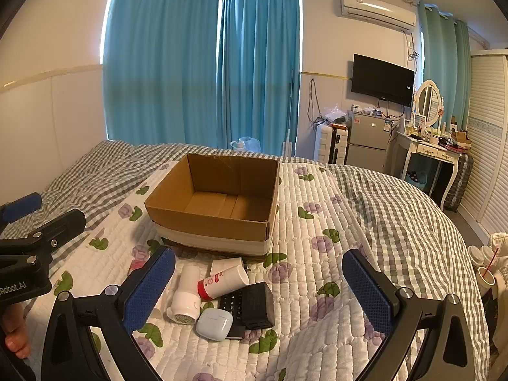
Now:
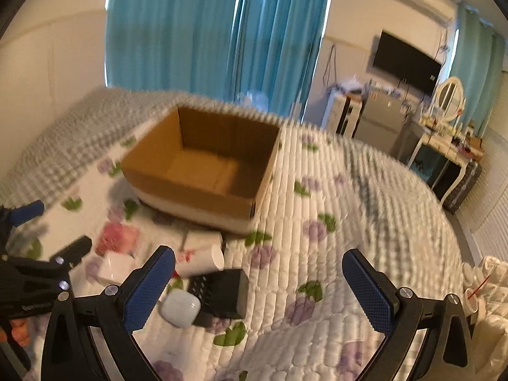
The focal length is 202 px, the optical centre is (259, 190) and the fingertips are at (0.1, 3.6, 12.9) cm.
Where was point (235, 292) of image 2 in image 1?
[263, 301]
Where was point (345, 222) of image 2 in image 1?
[347, 231]
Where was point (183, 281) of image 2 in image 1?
[214, 302]
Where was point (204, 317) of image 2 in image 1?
[237, 330]
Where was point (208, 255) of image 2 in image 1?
[234, 273]
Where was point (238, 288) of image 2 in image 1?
[265, 298]
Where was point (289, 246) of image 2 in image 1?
[303, 260]
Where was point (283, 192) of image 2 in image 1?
[289, 219]
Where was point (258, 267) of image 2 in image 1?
[279, 282]
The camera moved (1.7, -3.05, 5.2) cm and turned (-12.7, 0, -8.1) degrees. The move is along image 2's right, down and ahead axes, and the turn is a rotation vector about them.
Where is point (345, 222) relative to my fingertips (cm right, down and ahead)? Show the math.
Same point in image 1: (347, 231)
Lens distortion: too large to triangulate
Depth by eye ≈ 31.1 cm
Right of the camera ≈ 14.2 cm
Down from the camera ≈ 5.3 cm
Offset = (right, down, depth) - fingertips = (14.2, 5.3, 31.1) - (0.1, 3.6, 12.9) = (14.1, 1.7, 18.2) cm
If I closed now, would that point be between the fingertips? no
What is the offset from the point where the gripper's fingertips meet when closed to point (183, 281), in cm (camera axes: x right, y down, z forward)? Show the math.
Same point in image 1: (214, 302)
Lens distortion: too large to triangulate
Depth by eye ≈ 25.6 cm
Right of the camera ≈ -11.0 cm
Down from the camera ≈ 13.2 cm
Offset = (right, down, depth) - fingertips = (-11.0, 13.2, 25.6) - (0.1, 3.6, 12.9) = (-11.1, 9.6, 12.7) cm
If I closed now, would that point be between the fingertips? no
